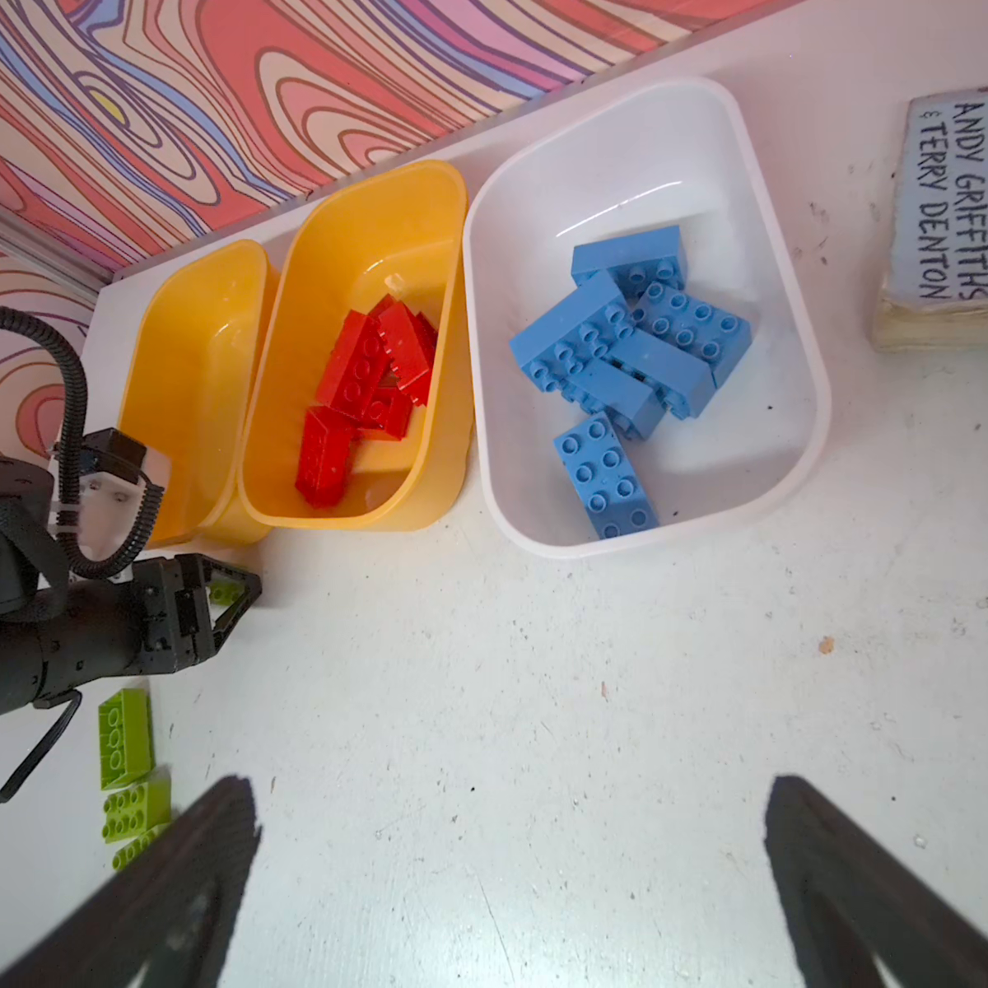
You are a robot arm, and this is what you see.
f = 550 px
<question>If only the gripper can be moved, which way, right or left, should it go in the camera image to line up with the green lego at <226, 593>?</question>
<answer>Left.</answer>
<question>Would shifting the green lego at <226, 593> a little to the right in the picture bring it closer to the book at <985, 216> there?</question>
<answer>Yes.</answer>
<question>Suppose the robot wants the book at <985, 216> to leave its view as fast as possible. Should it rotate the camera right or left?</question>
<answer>Left.</answer>
